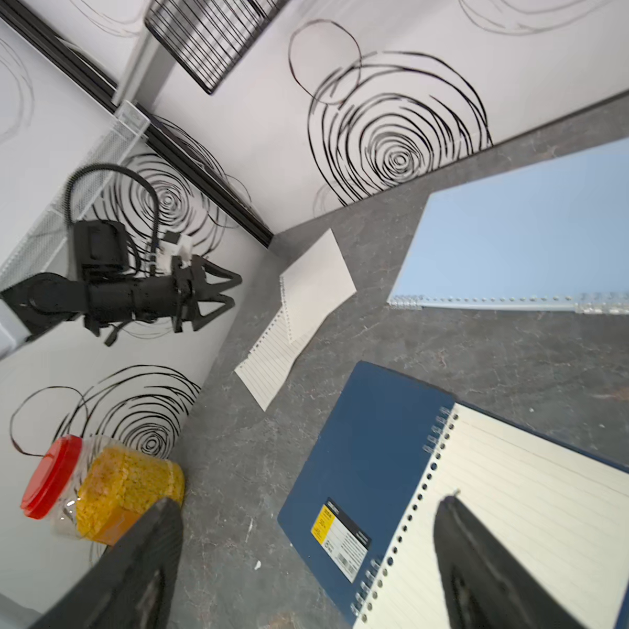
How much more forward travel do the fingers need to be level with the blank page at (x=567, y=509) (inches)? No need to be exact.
4 in.
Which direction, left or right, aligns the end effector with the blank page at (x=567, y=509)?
Right.
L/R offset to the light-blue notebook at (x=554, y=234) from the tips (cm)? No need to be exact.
25 cm to the right.
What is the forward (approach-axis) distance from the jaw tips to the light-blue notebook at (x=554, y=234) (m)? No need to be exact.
0.29 m.
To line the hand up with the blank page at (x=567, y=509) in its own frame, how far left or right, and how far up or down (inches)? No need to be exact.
7 in to the right, then 5 in down.
